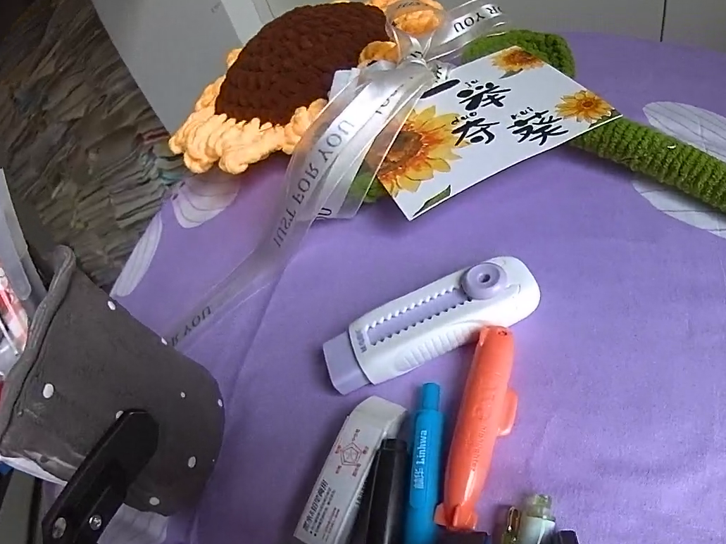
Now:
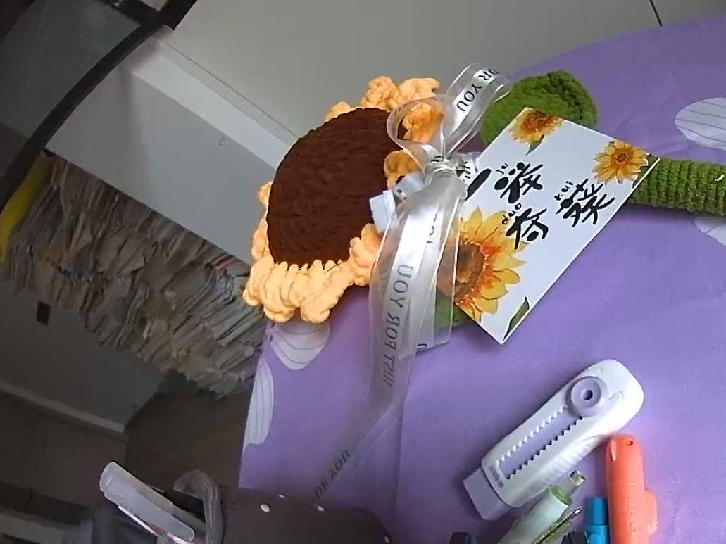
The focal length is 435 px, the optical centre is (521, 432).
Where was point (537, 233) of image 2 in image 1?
[482, 138]
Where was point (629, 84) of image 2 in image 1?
[613, 70]
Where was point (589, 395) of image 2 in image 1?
[486, 278]
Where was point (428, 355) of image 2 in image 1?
[327, 226]
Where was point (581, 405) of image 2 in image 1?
[476, 285]
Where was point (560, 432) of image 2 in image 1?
[444, 309]
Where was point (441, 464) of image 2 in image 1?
[303, 332]
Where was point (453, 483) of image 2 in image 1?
[310, 351]
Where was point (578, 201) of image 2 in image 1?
[532, 124]
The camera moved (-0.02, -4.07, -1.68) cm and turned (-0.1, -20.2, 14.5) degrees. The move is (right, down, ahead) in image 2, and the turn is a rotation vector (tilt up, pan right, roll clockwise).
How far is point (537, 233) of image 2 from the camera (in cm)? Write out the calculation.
Same point in image 1: (482, 138)
Lens distortion: too large to triangulate
Depth: about 17.7 cm
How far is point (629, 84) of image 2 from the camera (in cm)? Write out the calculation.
Same point in image 1: (613, 70)
Lens distortion: too large to triangulate
Depth: about 21.2 cm
